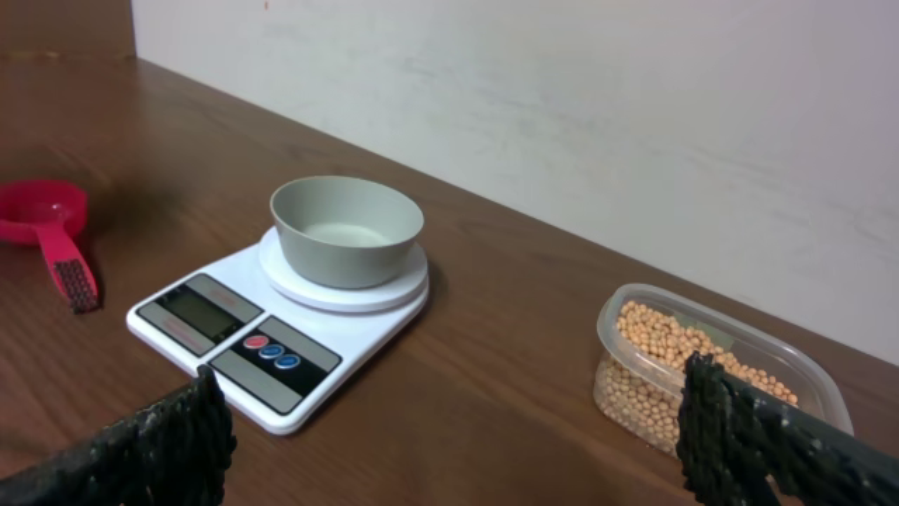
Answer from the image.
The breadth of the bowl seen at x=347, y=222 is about 109 mm.
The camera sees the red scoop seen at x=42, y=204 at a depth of 387 mm.
